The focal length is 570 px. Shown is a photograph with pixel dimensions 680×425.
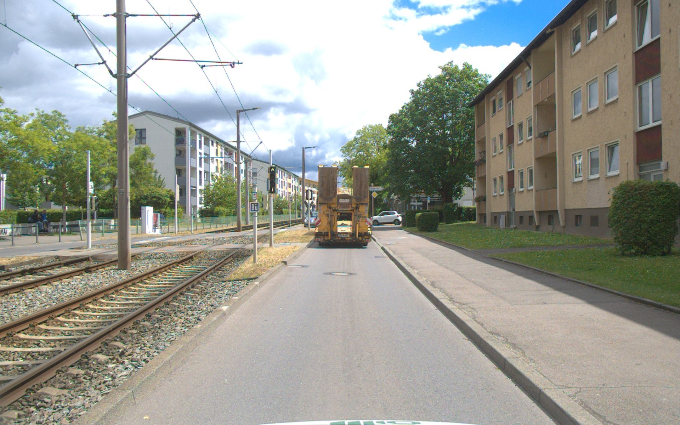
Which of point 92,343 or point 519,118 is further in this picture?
point 519,118

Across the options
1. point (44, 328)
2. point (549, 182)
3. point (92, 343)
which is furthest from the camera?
point (549, 182)

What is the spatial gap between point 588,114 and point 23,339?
23.2 metres

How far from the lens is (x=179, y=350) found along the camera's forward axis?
5956 millimetres

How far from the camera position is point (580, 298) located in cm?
915

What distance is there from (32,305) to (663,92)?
61.6 feet

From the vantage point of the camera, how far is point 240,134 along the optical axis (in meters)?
46.5

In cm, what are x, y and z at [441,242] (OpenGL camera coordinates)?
(442, -147, -2637)

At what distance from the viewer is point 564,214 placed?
2747cm

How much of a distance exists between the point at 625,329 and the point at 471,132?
4191 centimetres

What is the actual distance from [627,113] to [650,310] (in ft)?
50.1

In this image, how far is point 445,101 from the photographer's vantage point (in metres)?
48.5

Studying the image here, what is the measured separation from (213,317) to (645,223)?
36.0ft

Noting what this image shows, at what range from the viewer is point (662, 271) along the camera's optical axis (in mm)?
11275

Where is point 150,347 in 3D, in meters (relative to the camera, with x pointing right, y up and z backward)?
(-2.22, -1.50, -6.50)

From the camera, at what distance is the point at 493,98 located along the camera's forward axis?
4102 cm

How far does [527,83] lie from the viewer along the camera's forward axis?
110 feet

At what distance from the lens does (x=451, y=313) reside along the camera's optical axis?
8.74 m

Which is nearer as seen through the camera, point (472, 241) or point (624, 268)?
point (624, 268)

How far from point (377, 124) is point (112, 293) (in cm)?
6688

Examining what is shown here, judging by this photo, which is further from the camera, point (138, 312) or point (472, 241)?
point (472, 241)

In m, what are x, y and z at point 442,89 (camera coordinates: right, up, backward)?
(8.15, 9.56, -47.94)

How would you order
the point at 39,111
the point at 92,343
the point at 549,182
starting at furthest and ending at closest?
the point at 39,111, the point at 549,182, the point at 92,343
